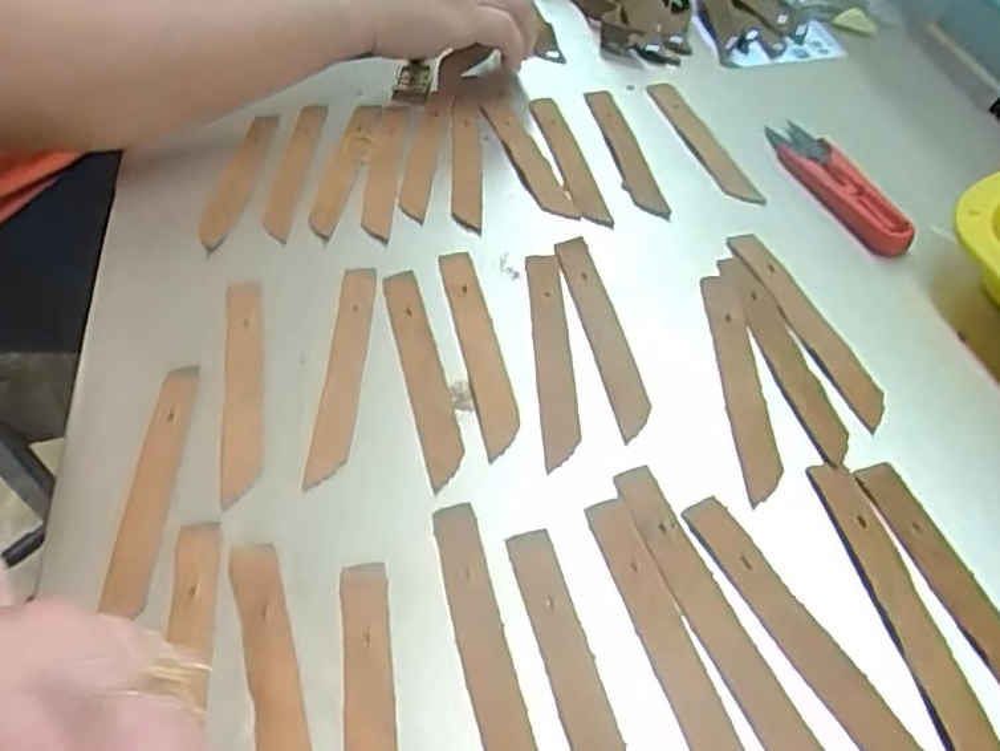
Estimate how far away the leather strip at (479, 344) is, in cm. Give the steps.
Endpoints: (456, 254), (507, 449)
True size: about 9.5 cm
Apparent size = sqrt((507 - 456)^2 + (449 - 254)^2) = 202 px
Focal length: about 760 px
Distance from the camera = focal length * true size / apparent size = 760 * 9.5 / 202 = 35.7 cm
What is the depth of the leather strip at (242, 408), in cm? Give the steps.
Endpoints: (242, 282), (242, 495)
True size: about 9.7 cm
Apparent size = 495 - 282 = 213 px
Distance from the camera = focal length * true size / apparent size = 760 * 9.7 / 213 = 34.6 cm
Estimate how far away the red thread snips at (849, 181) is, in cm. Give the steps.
Endpoints: (766, 127), (901, 256)
True size: about 10.4 cm
Apparent size = sqrt((901 - 766)^2 + (256 - 127)^2) = 187 px
Distance from the camera = focal length * true size / apparent size = 760 * 10.4 / 187 = 42.3 cm
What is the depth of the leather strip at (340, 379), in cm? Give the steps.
Endpoints: (365, 268), (323, 481)
True size: about 10.0 cm
Apparent size = sqrt((365 - 323)^2 + (481 - 268)^2) = 217 px
Distance from the camera = focal length * true size / apparent size = 760 * 10.0 / 217 = 35.0 cm
